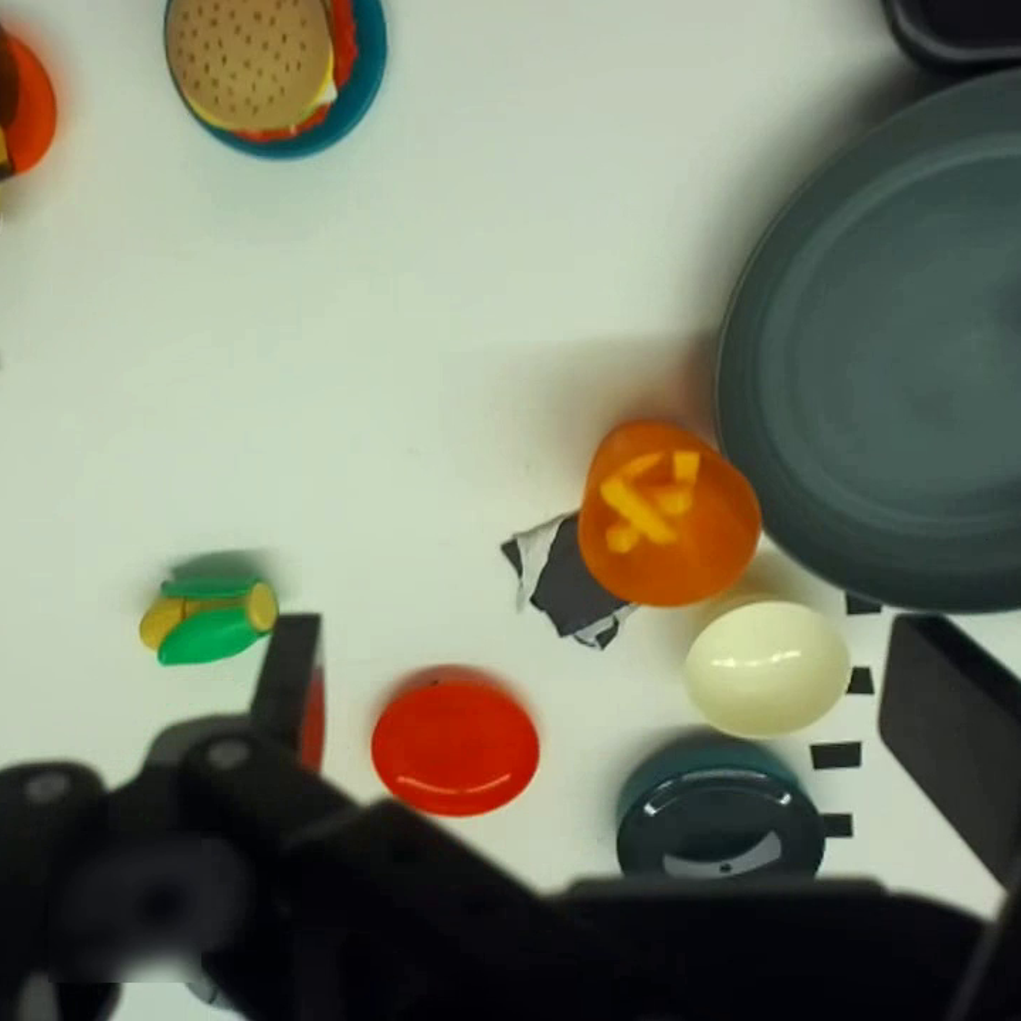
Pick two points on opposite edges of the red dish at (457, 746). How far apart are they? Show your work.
Physical size ≈ 9.9 cm
Edges: (381, 706), (531, 781)
Apparent size = √((531 − 381)² + (781 − 706)²) = 168 px
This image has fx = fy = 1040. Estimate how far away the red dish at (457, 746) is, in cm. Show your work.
Distance = focal length × physical size ÷ apparent size = 1040 × 9.9 ÷ 168 = 61.3 cm
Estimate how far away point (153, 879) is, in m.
0.113
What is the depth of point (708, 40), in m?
0.454
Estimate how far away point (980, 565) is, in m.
0.514
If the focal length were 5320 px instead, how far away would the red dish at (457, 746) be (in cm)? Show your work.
Distance = focal length × physical size ÷ apparent size = 5320 × 9.9 ÷ 168 = 313.5 cm
